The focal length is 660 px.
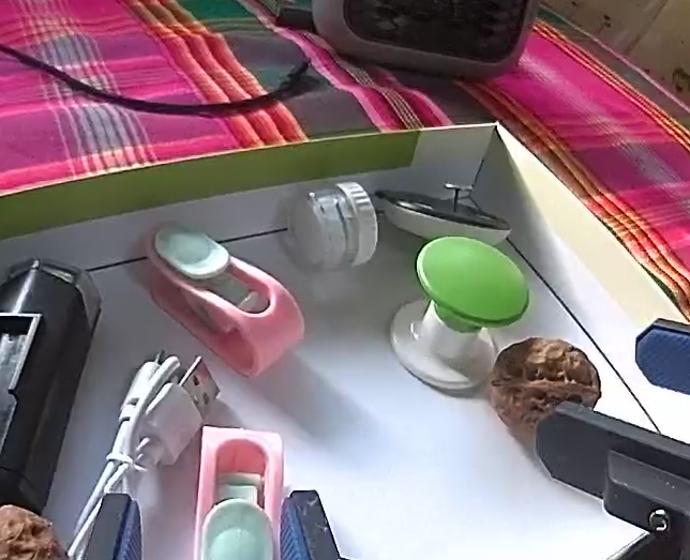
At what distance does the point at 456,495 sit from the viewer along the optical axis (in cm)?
16.3

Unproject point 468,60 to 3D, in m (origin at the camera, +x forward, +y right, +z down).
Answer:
(0.328, 0.067, -0.114)

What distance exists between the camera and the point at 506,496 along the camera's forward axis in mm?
166

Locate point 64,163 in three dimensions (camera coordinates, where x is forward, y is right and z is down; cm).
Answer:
(22.4, -10.1, -4.5)

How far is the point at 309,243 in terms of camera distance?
203 millimetres

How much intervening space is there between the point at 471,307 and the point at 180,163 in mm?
89

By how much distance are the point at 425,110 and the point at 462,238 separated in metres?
0.132

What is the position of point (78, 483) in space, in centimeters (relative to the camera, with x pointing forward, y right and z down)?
(14.0, -6.1, 4.8)

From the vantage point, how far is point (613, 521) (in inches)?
6.59

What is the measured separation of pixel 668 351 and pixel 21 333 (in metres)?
0.166

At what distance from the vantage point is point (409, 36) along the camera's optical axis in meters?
0.317

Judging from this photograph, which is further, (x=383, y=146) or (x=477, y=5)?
(x=477, y=5)

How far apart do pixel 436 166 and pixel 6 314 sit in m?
0.155

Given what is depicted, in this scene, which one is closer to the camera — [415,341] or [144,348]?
[144,348]

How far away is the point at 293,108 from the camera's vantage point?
279mm

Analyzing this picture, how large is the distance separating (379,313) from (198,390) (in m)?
0.066

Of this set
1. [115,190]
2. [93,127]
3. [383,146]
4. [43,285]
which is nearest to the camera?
[43,285]

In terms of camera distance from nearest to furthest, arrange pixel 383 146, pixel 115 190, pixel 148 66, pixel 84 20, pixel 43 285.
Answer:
1. pixel 43 285
2. pixel 115 190
3. pixel 383 146
4. pixel 148 66
5. pixel 84 20

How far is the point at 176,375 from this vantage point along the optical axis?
0.516ft

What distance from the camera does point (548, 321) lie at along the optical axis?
21.8cm

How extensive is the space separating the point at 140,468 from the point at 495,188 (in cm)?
16.6

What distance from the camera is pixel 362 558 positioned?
0.145 metres

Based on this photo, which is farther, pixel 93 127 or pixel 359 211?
pixel 93 127
